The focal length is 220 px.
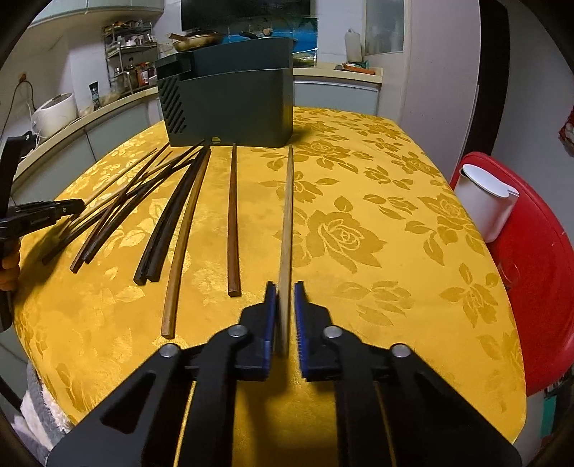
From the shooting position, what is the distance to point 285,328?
11.4cm

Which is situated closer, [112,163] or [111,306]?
[111,306]

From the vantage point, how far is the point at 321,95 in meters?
0.824

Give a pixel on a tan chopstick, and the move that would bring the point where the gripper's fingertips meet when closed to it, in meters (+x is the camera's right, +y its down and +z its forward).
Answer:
[287, 216], offset (0.001, -0.053, 0.052)

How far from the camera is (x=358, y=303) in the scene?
4.90 inches

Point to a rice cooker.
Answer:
[54,115]

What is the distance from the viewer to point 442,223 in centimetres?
17.7

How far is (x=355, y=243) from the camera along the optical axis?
0.160 metres

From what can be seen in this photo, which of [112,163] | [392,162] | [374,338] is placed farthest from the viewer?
[112,163]

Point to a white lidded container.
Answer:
(484, 208)

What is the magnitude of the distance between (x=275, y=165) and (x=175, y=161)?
14.3 cm

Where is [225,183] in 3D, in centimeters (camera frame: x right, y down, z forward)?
(-6.3, -5.5, 22.4)

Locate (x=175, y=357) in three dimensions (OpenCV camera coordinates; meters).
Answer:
(-0.038, 0.042, 0.061)

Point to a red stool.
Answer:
[538, 287]

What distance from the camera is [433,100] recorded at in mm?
523

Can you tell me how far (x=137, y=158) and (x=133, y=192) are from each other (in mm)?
148

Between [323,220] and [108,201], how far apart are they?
262mm

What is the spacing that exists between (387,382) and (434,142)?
871 mm

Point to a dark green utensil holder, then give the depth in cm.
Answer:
[233,104], 25.8 cm

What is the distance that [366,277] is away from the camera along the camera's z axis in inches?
5.42

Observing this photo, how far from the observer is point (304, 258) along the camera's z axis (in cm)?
15.1

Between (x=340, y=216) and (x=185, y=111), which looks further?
(x=185, y=111)
